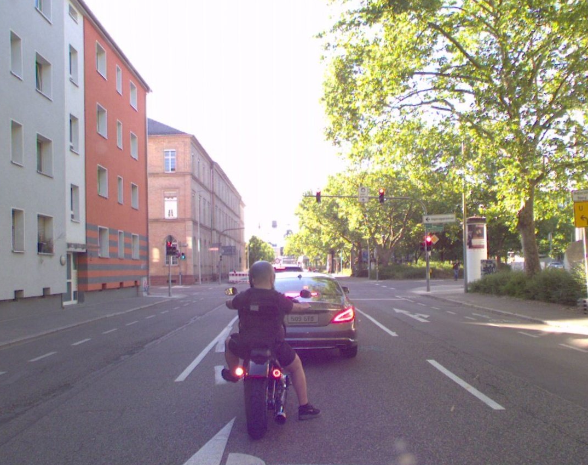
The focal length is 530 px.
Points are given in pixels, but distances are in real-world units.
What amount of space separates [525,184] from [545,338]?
30.3ft

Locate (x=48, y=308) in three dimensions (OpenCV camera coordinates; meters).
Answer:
(-8.82, 2.71, 18.65)

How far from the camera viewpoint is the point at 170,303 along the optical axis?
24765mm

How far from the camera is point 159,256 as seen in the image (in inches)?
1902

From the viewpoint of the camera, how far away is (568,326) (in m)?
13.0

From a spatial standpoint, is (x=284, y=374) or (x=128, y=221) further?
(x=128, y=221)

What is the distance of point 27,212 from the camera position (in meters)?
17.2

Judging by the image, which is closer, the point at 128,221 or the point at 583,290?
the point at 583,290

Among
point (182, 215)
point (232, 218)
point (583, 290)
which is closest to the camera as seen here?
point (583, 290)

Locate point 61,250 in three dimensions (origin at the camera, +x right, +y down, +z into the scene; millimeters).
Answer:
(-8685, 708, 19542)

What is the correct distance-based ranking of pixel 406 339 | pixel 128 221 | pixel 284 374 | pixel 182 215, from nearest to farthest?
pixel 284 374 → pixel 406 339 → pixel 128 221 → pixel 182 215

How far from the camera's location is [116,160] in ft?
86.5

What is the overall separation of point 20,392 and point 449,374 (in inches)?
227

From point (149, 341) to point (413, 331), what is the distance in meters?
5.95

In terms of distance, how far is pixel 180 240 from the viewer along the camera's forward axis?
48433 millimetres

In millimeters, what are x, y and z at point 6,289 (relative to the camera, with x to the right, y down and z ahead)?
(-8646, 1718, 15642)

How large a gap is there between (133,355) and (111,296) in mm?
17038

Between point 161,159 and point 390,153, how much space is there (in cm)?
2959

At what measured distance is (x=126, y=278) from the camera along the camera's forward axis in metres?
27.1

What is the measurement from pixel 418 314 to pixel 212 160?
46.4 m

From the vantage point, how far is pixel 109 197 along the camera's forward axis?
82.5 feet

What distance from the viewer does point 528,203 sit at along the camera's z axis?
69.2 feet

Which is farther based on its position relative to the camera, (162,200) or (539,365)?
(162,200)
